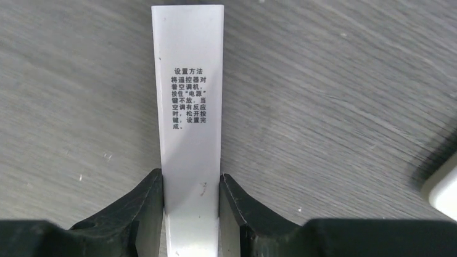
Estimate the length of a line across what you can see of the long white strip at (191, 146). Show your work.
Real span ~ 2.8 cm
Opposite edges: (160, 146), (220, 146)
Span in pixels = 220 - 160 = 60 px
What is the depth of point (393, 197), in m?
0.17
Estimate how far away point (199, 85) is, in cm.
11.5
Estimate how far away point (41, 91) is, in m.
0.14
